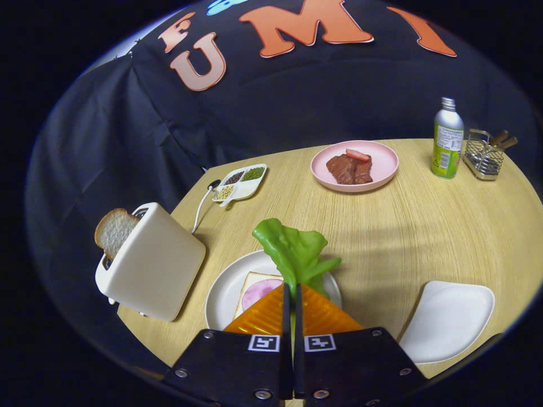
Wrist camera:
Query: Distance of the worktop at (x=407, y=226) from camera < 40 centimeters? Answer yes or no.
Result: yes
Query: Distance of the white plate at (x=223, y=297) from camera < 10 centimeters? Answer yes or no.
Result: no
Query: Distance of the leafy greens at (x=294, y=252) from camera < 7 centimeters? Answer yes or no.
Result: no
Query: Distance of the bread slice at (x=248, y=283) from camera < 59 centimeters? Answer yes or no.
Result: yes
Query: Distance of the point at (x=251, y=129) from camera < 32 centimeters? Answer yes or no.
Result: no
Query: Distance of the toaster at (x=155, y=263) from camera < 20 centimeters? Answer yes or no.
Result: no
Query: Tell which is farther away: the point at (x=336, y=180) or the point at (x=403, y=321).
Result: the point at (x=336, y=180)
